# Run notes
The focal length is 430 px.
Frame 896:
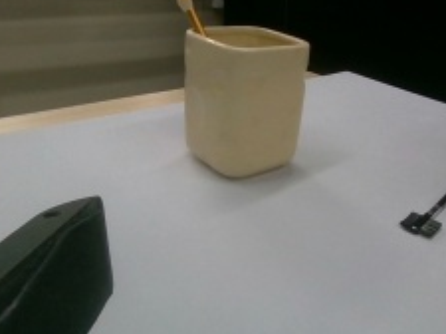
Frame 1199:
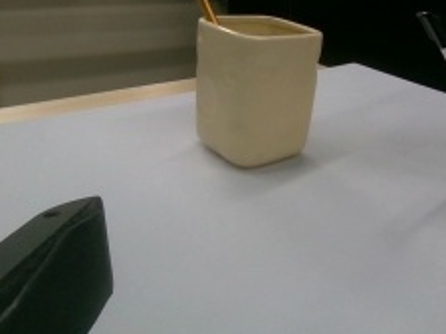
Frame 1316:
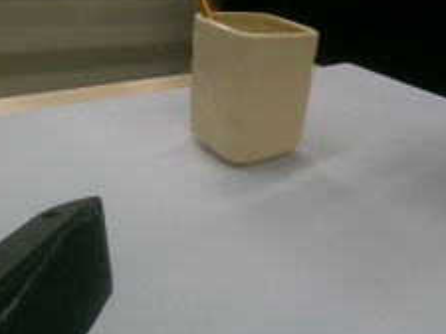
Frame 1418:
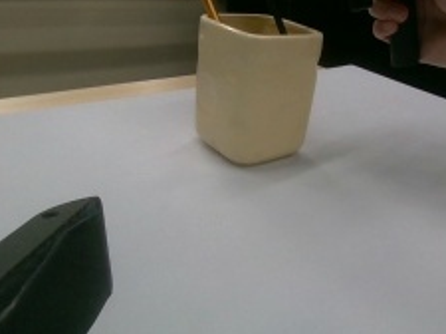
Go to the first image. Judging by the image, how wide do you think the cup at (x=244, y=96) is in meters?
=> 0.098
